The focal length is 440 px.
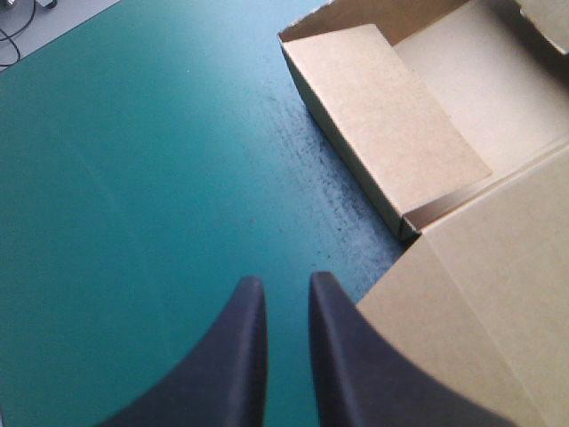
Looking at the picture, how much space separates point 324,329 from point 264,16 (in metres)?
0.485

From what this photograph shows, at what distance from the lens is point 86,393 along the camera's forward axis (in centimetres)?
43.8

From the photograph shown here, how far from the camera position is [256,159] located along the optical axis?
1.528ft

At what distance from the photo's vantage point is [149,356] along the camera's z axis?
0.433 meters

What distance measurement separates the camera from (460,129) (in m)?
0.421

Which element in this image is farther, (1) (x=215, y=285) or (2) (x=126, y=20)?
(2) (x=126, y=20)

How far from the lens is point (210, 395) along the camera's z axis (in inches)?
2.60

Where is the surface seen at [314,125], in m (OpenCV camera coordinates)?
(0.035, -0.069, 0.459)

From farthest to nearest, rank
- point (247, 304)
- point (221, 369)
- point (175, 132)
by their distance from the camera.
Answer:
point (175, 132), point (247, 304), point (221, 369)

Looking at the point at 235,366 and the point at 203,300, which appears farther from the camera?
the point at 203,300

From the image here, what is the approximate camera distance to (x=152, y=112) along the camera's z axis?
51.5 centimetres

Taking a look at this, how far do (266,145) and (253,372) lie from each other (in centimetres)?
39.2

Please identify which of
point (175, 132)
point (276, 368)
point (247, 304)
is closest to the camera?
point (247, 304)

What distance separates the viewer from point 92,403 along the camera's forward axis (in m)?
0.433

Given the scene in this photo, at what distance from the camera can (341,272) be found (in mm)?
410

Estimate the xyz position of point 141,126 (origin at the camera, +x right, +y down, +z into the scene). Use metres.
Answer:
(-0.162, -0.075, 0.513)

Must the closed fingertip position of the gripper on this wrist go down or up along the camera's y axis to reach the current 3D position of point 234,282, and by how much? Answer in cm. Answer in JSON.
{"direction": "down", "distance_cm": 5.8}

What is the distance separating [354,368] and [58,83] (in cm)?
59.6

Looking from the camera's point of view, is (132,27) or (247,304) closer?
(247,304)

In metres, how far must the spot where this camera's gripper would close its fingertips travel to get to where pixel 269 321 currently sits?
0.308

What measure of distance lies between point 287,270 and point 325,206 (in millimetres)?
73

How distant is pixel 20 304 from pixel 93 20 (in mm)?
364

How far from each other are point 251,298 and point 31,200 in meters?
0.508

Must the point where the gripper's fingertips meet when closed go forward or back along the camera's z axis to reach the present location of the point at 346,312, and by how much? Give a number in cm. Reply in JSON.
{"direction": "back", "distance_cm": 2.6}

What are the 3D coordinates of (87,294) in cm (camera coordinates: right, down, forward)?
(-20.4, 10.9, 46.8)

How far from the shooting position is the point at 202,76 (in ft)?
1.681

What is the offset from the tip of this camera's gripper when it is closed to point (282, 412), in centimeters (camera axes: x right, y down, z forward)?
(0.0, 16.2, 26.9)
